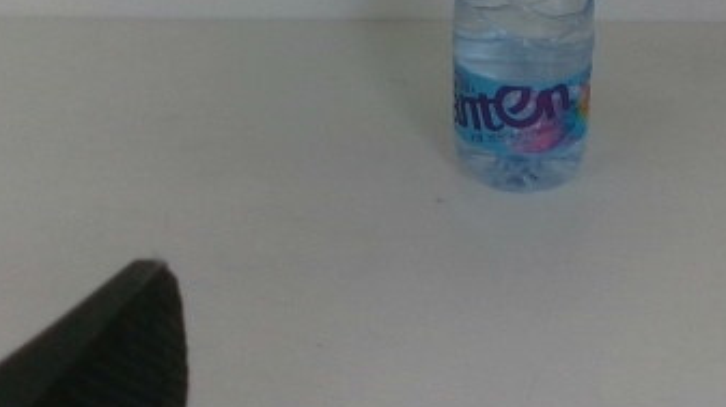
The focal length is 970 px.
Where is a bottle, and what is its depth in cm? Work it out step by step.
Position in the image: (522, 3)
Opposite edges: (455, 9), (593, 9)
Span in the image = 593 − 455 = 138 px
True span ≈ 6.2 cm
Distance = focal length × true span / span in the image = 970 × 6.2 / 138 = 43.6 cm
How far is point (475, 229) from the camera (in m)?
0.436
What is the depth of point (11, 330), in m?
0.378
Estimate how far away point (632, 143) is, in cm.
50.3
